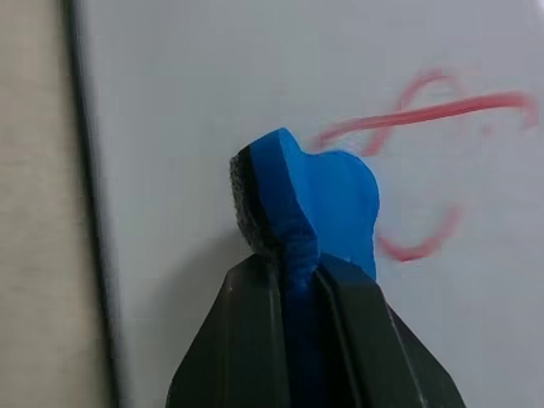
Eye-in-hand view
### depth of point (348, 360)
2.6 in

### depth of point (462, 161)
5.0 in

### How far back from point (386, 346) is point (451, 72) along the optical axis?
2.5 in

### Point (307, 263) is how far from the camera?
3.4 in

